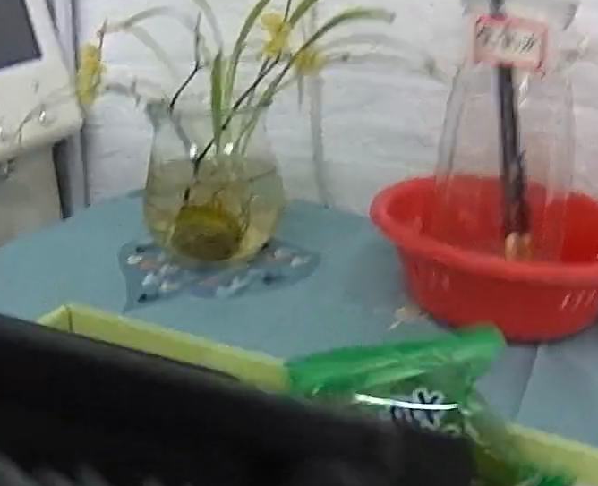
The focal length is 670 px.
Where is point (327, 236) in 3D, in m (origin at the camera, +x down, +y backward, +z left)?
(-0.005, -0.550, -0.023)

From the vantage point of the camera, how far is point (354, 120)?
57.4cm

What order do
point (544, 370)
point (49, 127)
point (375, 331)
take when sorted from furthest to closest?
point (49, 127) > point (375, 331) > point (544, 370)

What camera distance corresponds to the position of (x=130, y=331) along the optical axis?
0.794 feet

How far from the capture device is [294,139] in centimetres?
60.7

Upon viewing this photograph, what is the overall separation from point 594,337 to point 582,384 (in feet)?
0.20

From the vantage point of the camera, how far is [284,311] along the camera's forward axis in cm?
43.2

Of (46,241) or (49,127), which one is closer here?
(46,241)

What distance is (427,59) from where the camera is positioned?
1.715ft

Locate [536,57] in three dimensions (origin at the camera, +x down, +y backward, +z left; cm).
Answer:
(-12.1, -38.7, -14.6)

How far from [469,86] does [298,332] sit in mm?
201

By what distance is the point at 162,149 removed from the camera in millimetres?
508

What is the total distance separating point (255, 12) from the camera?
0.54 metres

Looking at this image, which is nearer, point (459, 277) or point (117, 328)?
point (117, 328)

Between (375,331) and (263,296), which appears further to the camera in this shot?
(263,296)

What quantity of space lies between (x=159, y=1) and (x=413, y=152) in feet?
0.96

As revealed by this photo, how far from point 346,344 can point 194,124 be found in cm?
21.4

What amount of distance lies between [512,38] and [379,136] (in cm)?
19.3

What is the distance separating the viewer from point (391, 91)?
1.799 feet

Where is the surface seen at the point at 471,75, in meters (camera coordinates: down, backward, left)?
(-0.115, -0.428, -0.114)

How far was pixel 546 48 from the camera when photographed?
0.39m

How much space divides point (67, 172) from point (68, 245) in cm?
23.3

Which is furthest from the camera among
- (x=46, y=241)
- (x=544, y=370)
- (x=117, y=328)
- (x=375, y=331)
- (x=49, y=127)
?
(x=49, y=127)
